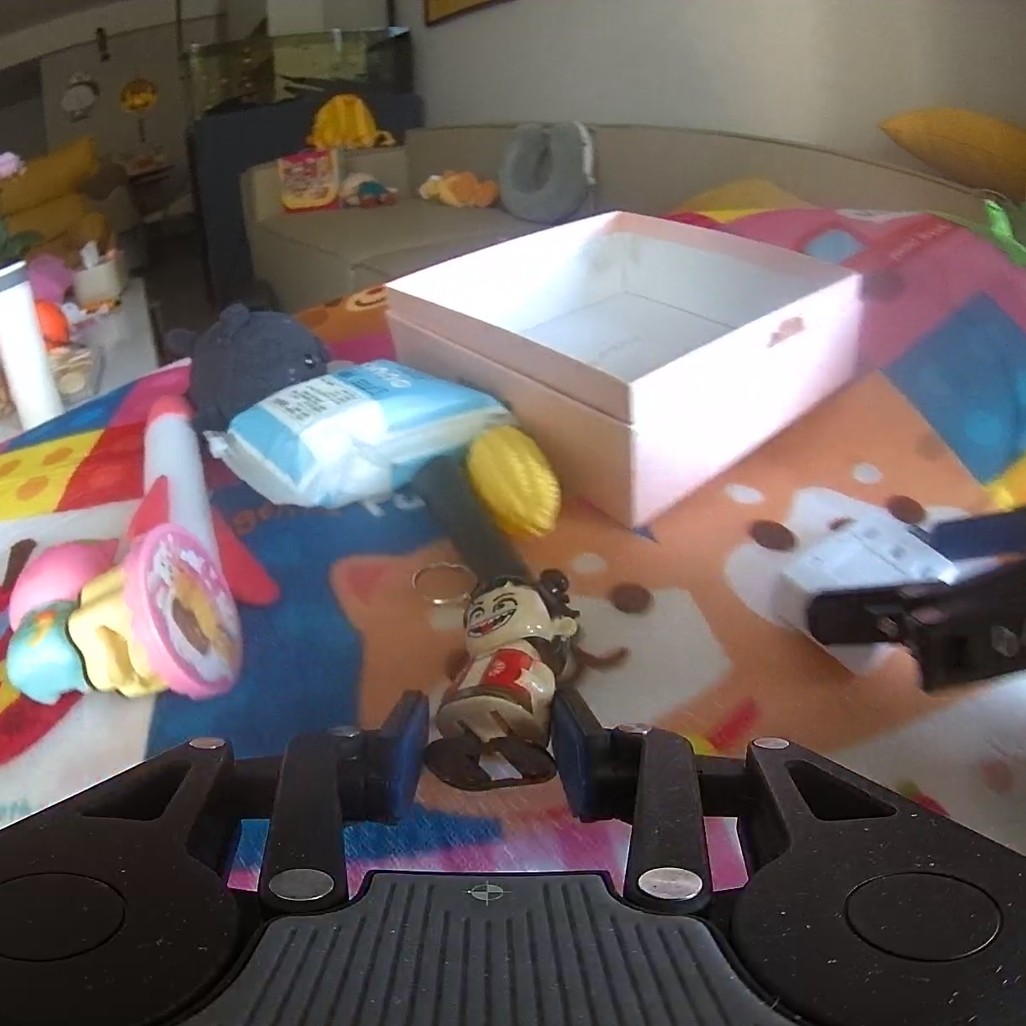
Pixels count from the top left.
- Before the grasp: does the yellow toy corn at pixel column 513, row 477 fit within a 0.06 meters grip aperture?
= yes
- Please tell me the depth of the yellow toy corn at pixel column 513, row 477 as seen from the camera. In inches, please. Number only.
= 9.6
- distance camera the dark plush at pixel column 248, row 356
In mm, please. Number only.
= 283
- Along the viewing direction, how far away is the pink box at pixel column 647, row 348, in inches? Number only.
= 14.9
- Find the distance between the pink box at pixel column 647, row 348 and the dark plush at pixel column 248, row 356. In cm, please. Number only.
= 24.3
